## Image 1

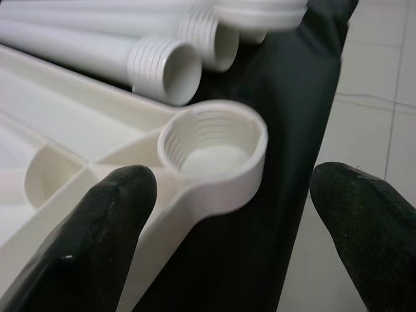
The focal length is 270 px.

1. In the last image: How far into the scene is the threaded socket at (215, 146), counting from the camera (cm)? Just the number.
16.5
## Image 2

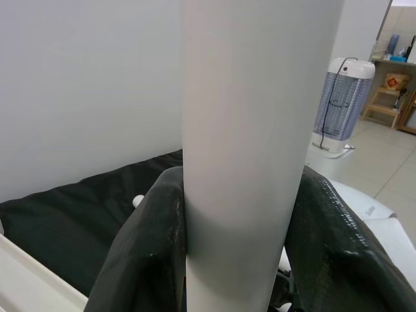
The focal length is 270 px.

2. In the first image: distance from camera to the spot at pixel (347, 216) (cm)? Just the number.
8.1
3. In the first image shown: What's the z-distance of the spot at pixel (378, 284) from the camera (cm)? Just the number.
6.7
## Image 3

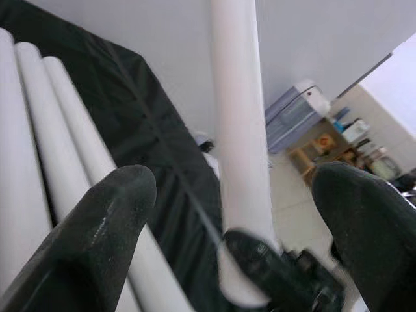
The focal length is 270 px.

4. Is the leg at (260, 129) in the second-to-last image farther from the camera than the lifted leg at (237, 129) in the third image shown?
no
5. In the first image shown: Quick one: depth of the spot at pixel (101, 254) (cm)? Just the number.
6.1
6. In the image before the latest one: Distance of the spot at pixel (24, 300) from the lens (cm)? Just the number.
29.9
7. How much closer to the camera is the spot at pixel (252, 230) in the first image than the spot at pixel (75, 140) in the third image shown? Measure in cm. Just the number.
13.5
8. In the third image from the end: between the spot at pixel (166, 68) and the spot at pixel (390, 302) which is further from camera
spot at pixel (166, 68)
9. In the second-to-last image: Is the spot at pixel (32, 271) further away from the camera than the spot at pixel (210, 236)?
yes
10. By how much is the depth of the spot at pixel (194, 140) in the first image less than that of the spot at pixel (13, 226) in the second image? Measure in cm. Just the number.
24.0
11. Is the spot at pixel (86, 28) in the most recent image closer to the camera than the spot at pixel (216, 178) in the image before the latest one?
no
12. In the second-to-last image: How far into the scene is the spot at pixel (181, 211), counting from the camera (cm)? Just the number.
7.1
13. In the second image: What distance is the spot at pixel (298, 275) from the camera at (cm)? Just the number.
7.2
